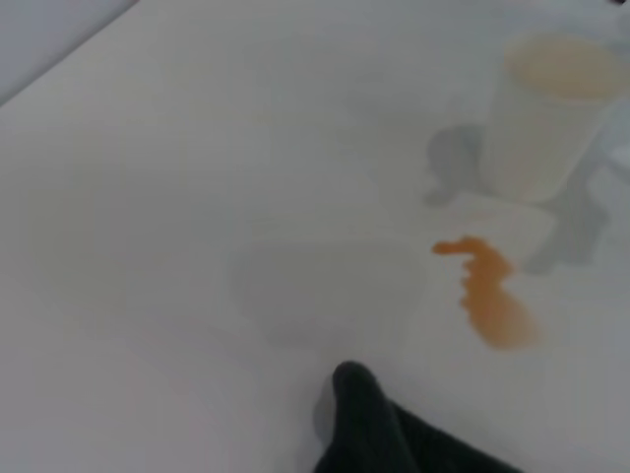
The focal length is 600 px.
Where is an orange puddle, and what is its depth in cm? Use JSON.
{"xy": [489, 292], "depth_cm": 32.1}
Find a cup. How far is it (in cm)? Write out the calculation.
Location: (543, 112)
Endpoints: (531, 202), (576, 38)
Size in pixels = sqrt((576 - 531)^2 + (202 - 38)^2) = 170 px
Actual size: about 9.8 cm
Depth = focal length * actual size / size in pixels = 600 * 9.8 / 170 = 34.6 cm
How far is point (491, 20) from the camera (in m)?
0.528
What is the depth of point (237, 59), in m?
0.455
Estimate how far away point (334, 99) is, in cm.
43.1
